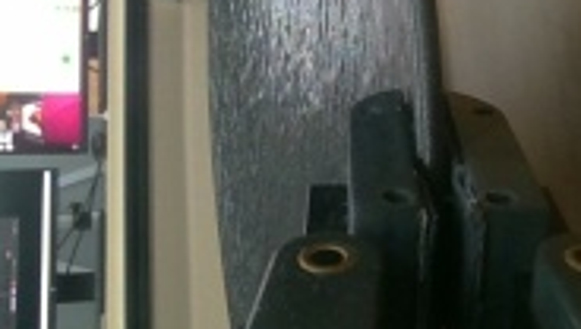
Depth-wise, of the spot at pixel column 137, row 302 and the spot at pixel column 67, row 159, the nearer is the spot at pixel column 137, row 302.
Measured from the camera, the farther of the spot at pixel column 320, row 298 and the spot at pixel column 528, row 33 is the spot at pixel column 528, row 33.
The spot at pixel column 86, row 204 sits 203.2 cm from the camera.
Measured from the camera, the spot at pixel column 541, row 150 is 19.3 cm away.
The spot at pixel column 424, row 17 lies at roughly 8.8 cm from the camera.
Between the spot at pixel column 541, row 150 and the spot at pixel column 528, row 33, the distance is 3.5 cm.
